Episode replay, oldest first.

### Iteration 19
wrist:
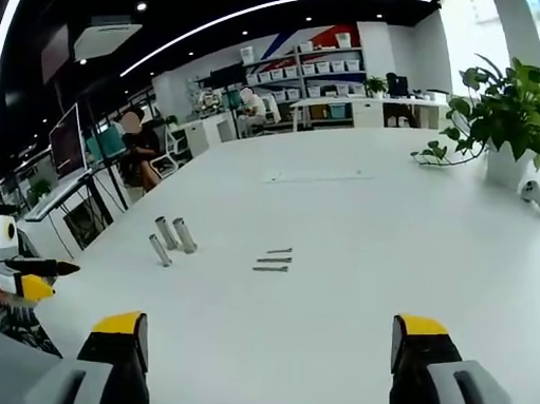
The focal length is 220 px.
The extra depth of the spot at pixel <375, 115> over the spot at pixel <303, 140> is 150 cm.
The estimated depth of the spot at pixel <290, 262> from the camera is 31 cm.

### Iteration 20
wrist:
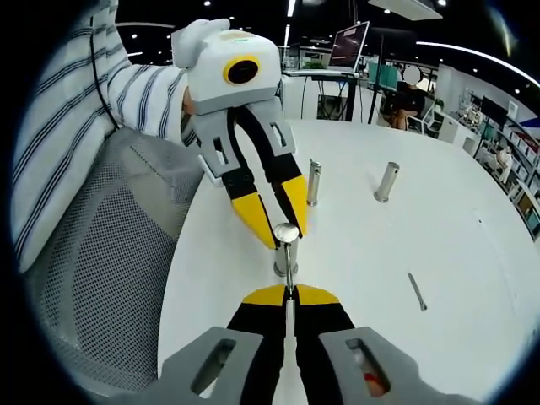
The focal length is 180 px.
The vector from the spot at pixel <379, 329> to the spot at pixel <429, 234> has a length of 17 cm.
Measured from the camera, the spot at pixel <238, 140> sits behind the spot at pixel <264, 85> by 30 cm.

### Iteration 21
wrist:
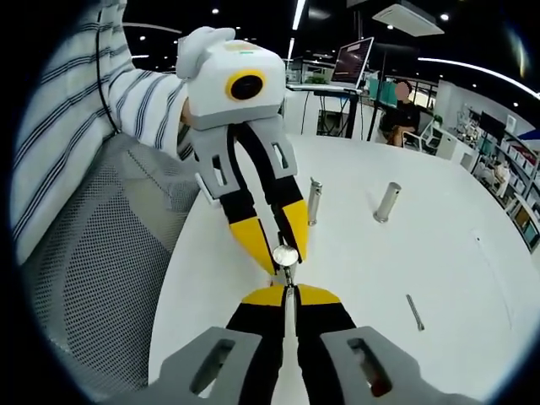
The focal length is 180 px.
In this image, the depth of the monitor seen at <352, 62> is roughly 51 cm.

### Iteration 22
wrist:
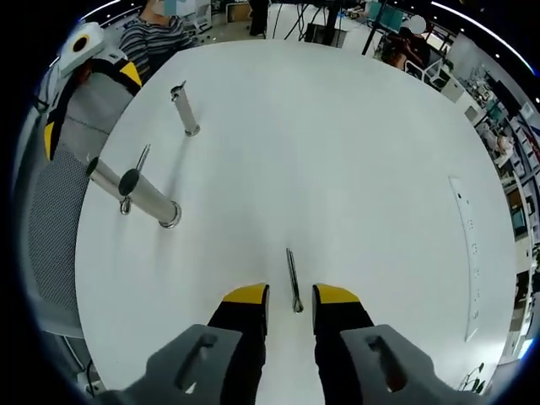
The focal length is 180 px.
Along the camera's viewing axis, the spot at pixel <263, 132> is 18 cm out.
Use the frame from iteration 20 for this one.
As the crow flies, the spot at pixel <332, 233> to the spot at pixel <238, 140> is 34 cm.
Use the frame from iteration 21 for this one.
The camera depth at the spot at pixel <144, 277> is 17 cm.
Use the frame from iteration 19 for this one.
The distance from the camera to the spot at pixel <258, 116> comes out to 424 cm.
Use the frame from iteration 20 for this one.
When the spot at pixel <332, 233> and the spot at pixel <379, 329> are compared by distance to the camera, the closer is the spot at pixel <379, 329>.
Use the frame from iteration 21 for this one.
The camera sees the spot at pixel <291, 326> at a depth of 14 cm.
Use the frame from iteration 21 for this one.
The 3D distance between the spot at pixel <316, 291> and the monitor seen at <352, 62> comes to 81 cm.
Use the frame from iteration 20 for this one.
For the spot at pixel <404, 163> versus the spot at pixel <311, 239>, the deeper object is the spot at pixel <404, 163>.
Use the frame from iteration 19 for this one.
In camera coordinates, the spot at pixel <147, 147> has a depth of 214 cm.
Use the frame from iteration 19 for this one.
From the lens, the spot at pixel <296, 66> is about 437 cm away.
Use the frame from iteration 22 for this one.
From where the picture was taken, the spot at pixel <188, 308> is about 11 cm away.
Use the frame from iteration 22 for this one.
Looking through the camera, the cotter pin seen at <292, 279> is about 13 cm away.
